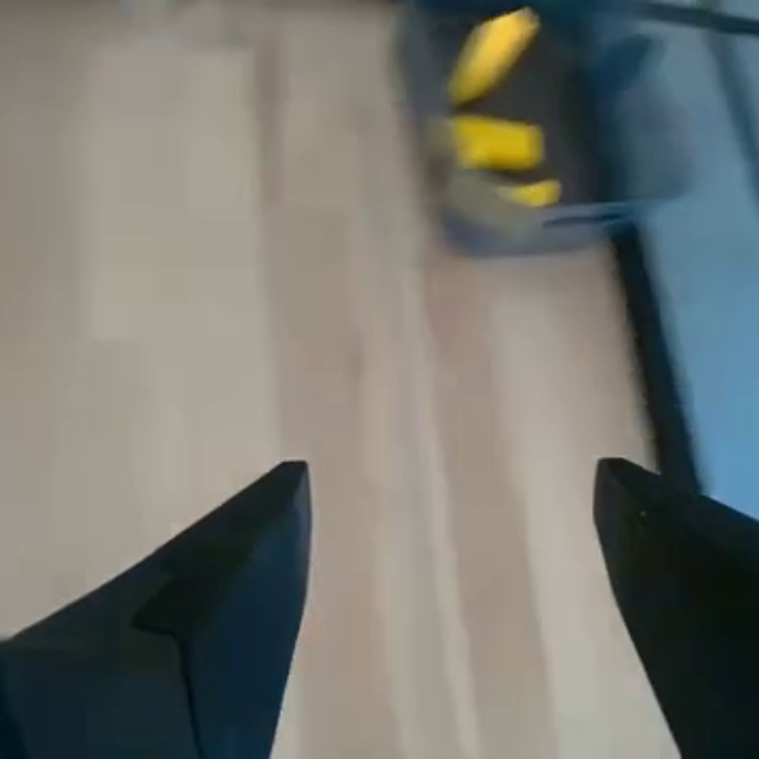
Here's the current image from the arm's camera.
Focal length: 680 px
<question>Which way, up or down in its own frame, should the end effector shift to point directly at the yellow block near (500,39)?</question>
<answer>Up</answer>
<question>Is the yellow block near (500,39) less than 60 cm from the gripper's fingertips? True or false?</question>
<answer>True</answer>
